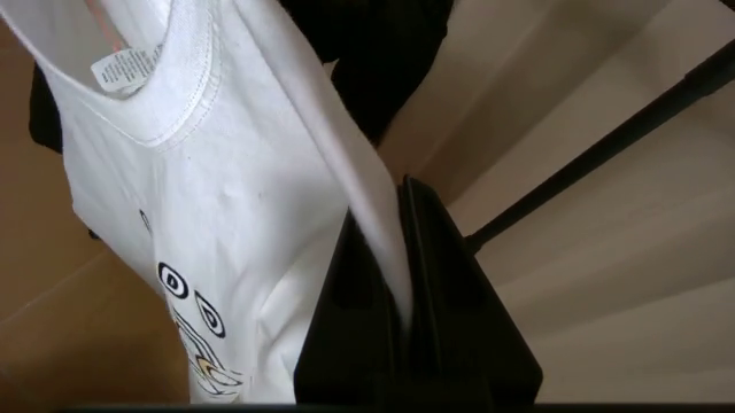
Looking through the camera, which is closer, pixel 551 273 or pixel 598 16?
pixel 598 16

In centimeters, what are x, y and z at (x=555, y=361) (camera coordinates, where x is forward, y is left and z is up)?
(86.9, -45.0, -36.3)

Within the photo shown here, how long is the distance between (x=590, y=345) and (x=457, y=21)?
695mm

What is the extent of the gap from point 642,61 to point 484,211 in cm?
38.0

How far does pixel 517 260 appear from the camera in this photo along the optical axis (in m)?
0.782

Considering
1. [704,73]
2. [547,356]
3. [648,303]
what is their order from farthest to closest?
[547,356]
[648,303]
[704,73]

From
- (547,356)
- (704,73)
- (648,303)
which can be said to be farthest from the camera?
(547,356)

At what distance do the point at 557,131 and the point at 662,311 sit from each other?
1.201 ft

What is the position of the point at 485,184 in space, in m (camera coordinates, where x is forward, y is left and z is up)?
(0.725, -0.235, 0.048)

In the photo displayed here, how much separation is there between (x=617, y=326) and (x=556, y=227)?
23.3cm

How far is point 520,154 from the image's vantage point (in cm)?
63.7

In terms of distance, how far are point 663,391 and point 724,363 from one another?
15.4 centimetres

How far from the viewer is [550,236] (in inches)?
27.34

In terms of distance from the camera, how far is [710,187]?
490 mm

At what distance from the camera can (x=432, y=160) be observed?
0.783m

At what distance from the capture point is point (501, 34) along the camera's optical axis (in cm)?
54.6

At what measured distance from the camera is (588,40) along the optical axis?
1.581 feet

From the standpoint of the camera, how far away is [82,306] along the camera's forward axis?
39.86 inches

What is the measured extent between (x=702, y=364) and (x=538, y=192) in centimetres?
53.6

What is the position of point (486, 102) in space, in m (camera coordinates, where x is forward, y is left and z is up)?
(0.625, -0.206, 0.180)

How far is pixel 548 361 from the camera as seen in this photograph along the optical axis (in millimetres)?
888

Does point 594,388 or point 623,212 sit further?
point 594,388

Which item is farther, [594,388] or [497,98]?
[594,388]
